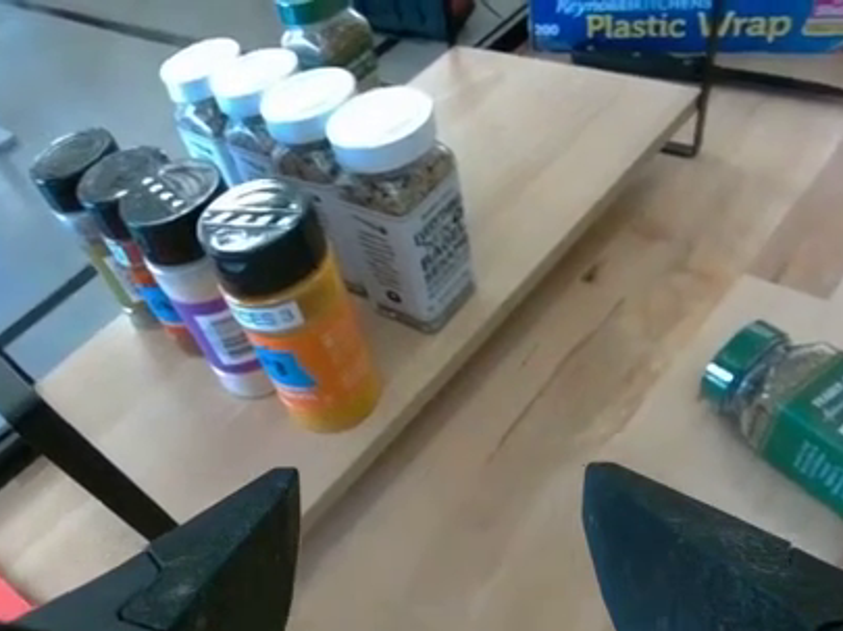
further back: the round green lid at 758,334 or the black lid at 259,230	the round green lid
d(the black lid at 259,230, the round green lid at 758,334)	22.2 centimetres
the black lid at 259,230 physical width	3.8 centimetres
